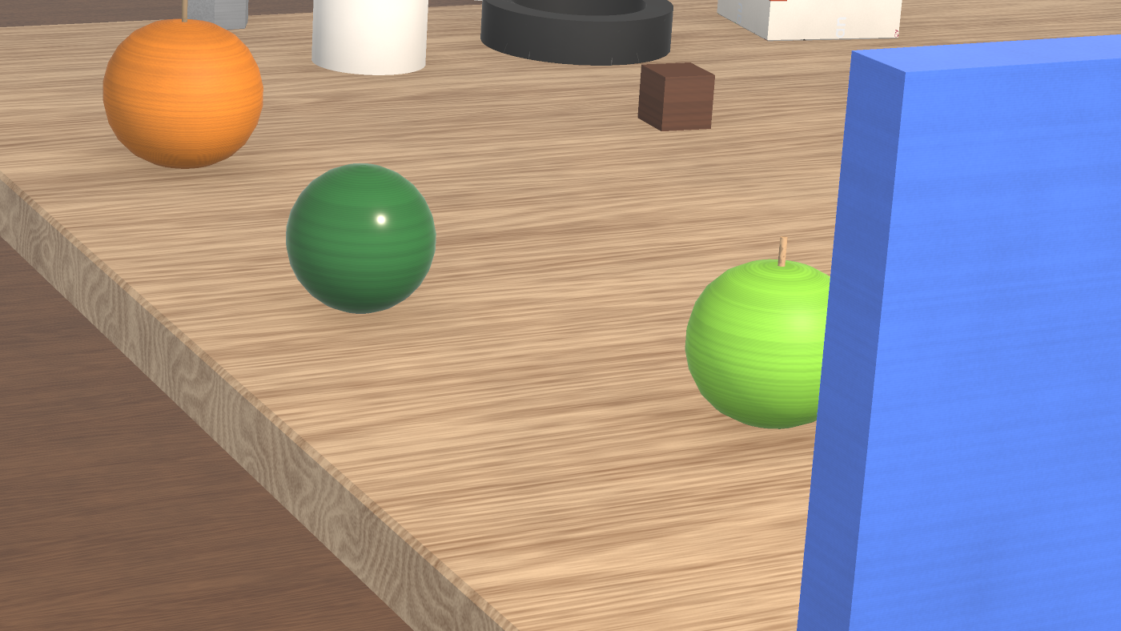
Question: Seen from the camera, which is farther off, the ball at [360, 238] or the block at [676, 96]?
Answer: The block

Question: Based on this photo, what's the distance between the ball at [360, 238] and the block at [676, 96]?
Answer: 35.9 cm

Question: At what distance from the camera does the point at [332, 70] appear?
Answer: 141.0 cm

Question: Is the point at [970, 469] less than 27 cm away from where the picture was taken? Reply YES or NO.
Answer: NO

Question: How much farther into the scene does the point at [431, 240] lie than the point at [900, 251]?
Answer: 45.0 cm

Question: Tell me how far into the scene the point at [415, 189] sits, measured from the camera.
Answer: 102.4 cm

Question: depth check: the point at [471, 1] vs the point at [185, 40], which is farther
Answer: The point at [471, 1]

